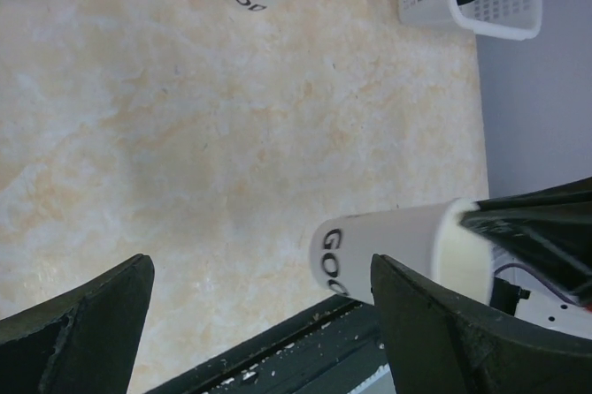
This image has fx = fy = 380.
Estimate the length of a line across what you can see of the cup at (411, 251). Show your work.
Actual span ≈ 12.7 cm
Edge pixels: (310, 252), (491, 251)
Span in pixels = √((491 - 310)² + (252 - 251)²) = 181 px
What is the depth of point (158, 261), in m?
0.389
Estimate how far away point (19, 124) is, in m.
0.316
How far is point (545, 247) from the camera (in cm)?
23.8
